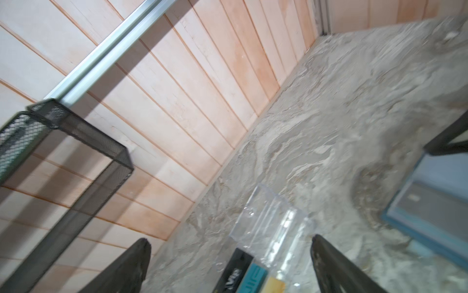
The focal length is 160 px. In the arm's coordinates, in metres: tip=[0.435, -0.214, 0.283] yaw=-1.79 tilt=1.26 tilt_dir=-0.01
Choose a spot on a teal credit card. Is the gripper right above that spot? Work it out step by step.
Teal credit card: at (254, 278)
Where the gripper would land: (317, 286)
Gap right in the picture ≈ -0.084 m
Gap up in the picture ≈ 0.011 m
Picture right, in the arm's axes = (cos(yaw), sin(yaw)) = (cos(-1.79), sin(-1.79)) = (-0.217, -0.976)
Picture up, in the arm's axes = (-sin(yaw), cos(yaw)) = (0.976, -0.217)
Move = gap right · picture right + gap up · picture up = -0.084 · (-0.217, -0.976) + 0.011 · (0.976, -0.217) = (0.029, 0.080) m
New position = tip + move = (0.435, -0.214) + (0.029, 0.080) = (0.464, -0.134) m
Length of the move = √(0.029² + 0.080²) = 0.085 m
Lined up (within 0.02 m)? 0.085 ≥ 0.02, so no
